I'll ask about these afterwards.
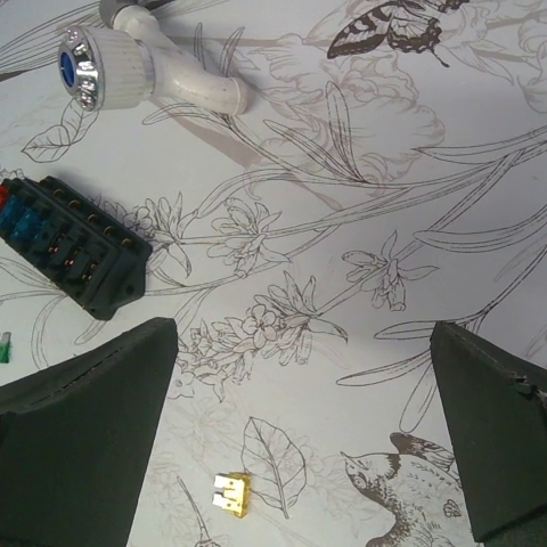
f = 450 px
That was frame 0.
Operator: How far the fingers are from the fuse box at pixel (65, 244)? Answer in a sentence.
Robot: That's about 6.5 inches.
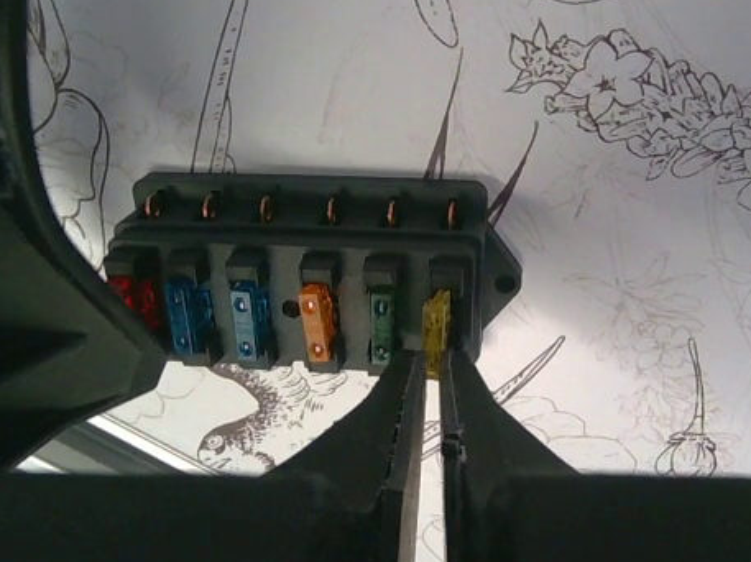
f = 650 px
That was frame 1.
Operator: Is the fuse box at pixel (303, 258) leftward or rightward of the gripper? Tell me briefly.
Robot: Should be left.
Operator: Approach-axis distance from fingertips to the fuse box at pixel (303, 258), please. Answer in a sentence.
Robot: That'd be 0.8 inches.
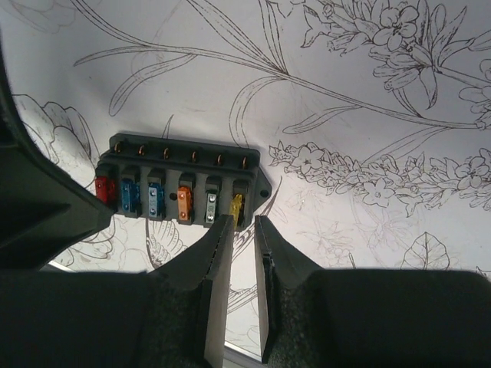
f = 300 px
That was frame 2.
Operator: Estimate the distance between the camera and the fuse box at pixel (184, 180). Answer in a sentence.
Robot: It's 6.6 inches away.
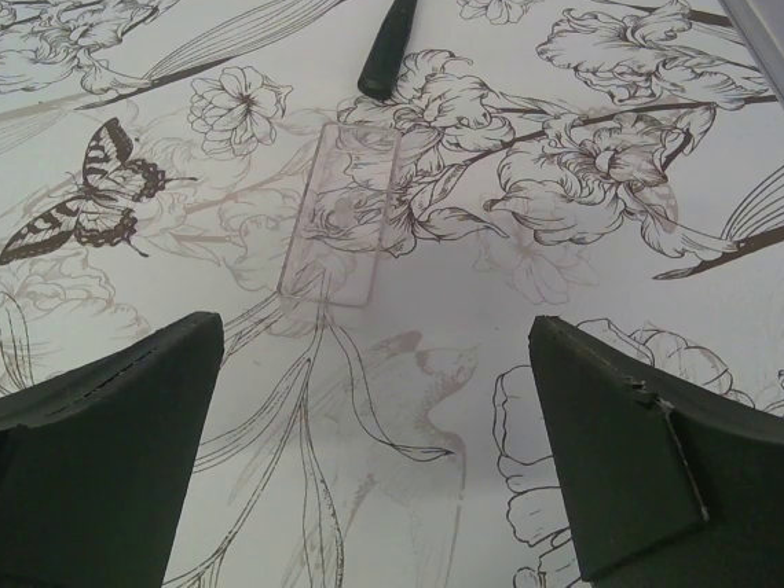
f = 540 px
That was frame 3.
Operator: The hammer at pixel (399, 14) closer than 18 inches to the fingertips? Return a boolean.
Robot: true
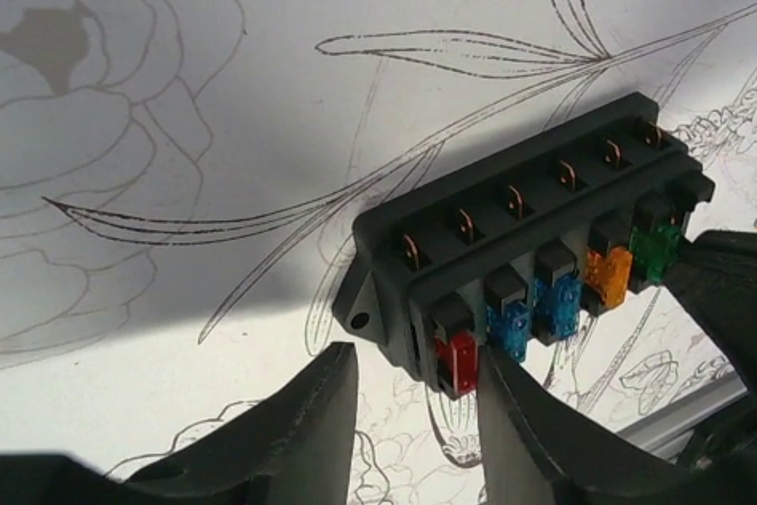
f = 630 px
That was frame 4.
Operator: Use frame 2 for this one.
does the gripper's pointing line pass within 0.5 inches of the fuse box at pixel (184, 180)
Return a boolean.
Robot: false
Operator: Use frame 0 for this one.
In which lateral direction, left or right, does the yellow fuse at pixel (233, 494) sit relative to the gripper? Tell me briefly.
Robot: Should be left.
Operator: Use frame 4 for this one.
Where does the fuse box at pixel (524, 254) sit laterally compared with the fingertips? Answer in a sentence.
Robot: My estimate is 1.2 inches to the right.
